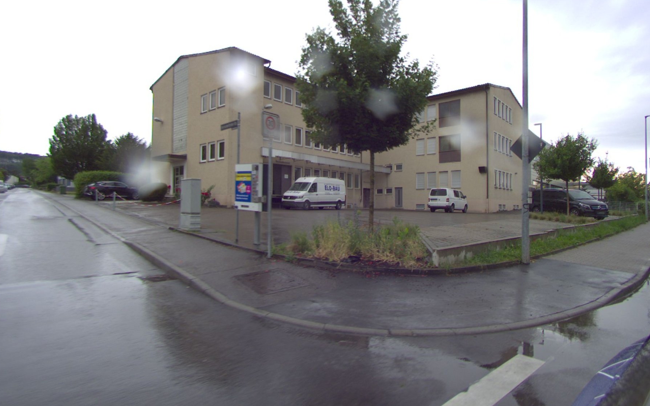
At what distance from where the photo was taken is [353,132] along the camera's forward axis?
807 centimetres

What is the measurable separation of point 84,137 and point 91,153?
2.74 meters

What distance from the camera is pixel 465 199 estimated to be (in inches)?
1242

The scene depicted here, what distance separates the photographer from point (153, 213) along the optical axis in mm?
17181

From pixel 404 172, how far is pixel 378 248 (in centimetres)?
3242

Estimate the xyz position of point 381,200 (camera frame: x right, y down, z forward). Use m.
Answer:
(6.35, -0.28, 40.35)

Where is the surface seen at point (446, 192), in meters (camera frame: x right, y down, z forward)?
(9.92, -0.85, 29.54)

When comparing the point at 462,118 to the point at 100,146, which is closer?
the point at 462,118

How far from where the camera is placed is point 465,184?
34.1 m

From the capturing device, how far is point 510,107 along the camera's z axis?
1447 inches

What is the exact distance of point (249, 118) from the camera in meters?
25.8

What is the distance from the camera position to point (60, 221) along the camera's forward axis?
13.1 meters

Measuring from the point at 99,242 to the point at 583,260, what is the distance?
39.4ft

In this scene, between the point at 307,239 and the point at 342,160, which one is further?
the point at 342,160

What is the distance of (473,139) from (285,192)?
18.7m

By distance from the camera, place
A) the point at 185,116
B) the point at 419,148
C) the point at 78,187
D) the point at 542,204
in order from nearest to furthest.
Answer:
the point at 542,204
the point at 185,116
the point at 78,187
the point at 419,148

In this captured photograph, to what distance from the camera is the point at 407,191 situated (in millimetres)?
38263

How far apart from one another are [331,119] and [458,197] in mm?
24749

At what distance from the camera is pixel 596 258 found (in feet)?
30.9

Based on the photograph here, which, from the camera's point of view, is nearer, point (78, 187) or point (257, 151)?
point (257, 151)

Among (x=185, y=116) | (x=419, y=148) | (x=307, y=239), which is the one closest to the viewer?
(x=307, y=239)

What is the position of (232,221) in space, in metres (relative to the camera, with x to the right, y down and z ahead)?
(-3.51, 0.66, 13.60)

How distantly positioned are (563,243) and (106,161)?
178 feet
